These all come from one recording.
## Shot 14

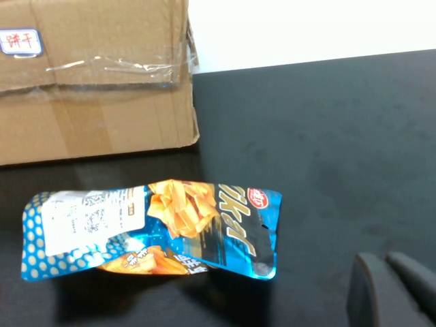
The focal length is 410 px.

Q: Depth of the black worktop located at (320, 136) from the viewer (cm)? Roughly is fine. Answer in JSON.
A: {"value_cm": 50}
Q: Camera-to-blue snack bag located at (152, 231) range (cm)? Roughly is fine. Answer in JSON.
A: {"value_cm": 36}
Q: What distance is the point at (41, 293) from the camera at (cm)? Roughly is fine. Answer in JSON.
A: {"value_cm": 35}
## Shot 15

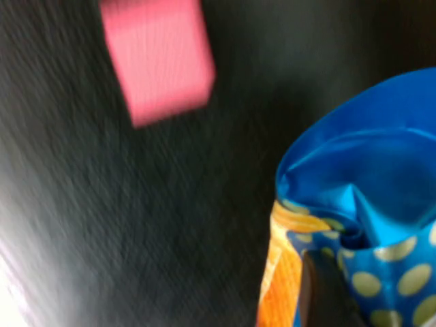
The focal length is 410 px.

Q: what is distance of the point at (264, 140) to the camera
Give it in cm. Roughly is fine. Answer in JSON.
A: {"value_cm": 24}
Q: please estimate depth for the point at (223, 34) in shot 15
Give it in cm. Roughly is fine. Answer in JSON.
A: {"value_cm": 22}
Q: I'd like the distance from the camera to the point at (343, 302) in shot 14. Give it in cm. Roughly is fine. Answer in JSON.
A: {"value_cm": 34}
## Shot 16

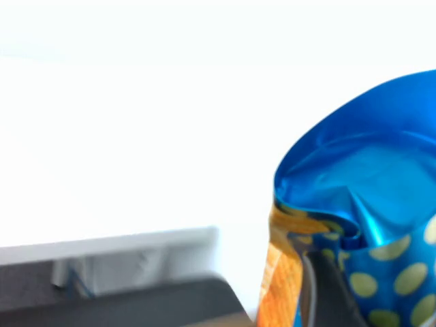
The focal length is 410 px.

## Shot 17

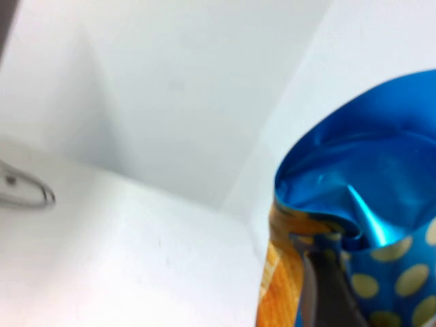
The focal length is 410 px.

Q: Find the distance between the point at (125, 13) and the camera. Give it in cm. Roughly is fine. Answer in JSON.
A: {"value_cm": 77}
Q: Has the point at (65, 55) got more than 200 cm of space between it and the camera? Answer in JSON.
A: {"value": false}
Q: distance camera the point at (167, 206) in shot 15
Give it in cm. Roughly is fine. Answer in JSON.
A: {"value_cm": 23}
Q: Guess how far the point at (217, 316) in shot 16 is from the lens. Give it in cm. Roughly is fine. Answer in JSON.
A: {"value_cm": 60}
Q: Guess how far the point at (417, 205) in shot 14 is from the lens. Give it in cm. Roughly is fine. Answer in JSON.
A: {"value_cm": 41}
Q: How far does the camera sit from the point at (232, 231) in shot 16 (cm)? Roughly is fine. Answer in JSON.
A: {"value_cm": 69}
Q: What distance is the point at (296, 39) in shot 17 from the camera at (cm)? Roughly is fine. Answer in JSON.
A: {"value_cm": 84}
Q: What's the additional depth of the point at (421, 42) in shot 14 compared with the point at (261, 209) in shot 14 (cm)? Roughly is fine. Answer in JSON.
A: {"value_cm": 28}
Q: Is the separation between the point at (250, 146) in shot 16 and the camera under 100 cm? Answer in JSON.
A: {"value": true}
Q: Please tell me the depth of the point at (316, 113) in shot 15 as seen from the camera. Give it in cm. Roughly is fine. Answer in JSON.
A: {"value_cm": 24}
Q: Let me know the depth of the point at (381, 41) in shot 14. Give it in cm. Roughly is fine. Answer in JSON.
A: {"value_cm": 64}
